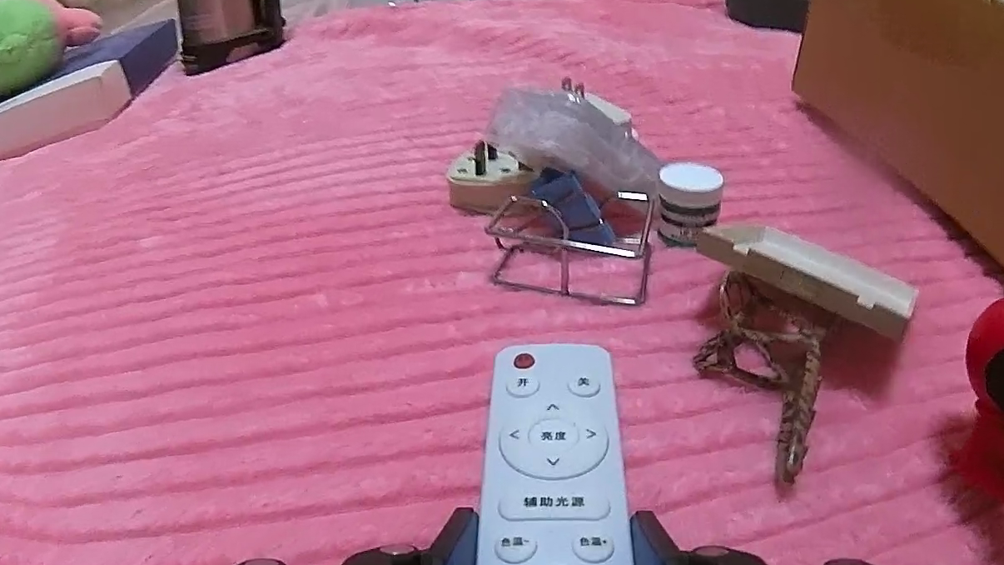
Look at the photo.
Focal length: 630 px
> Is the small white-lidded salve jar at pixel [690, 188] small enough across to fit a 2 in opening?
Yes
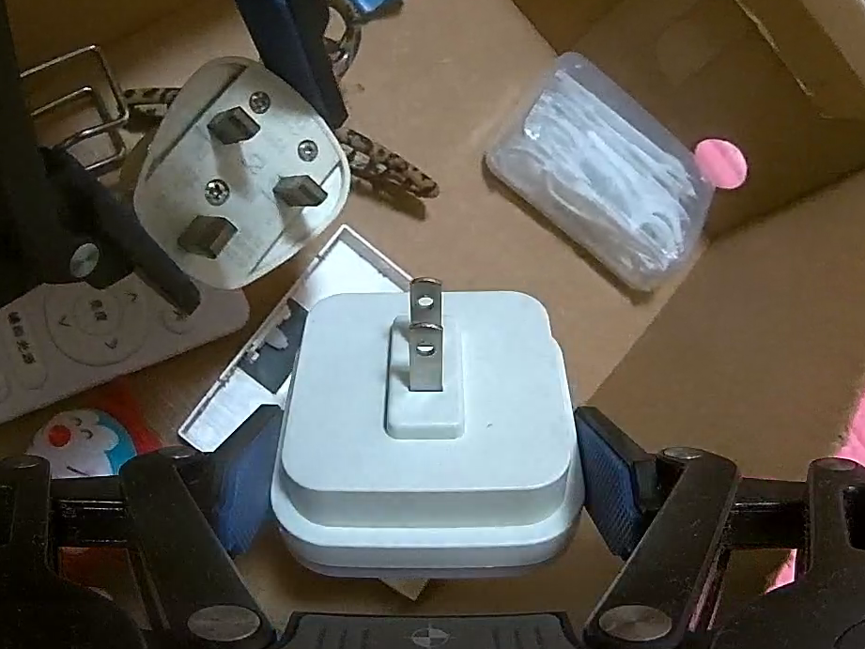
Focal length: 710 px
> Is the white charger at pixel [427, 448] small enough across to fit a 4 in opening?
Yes
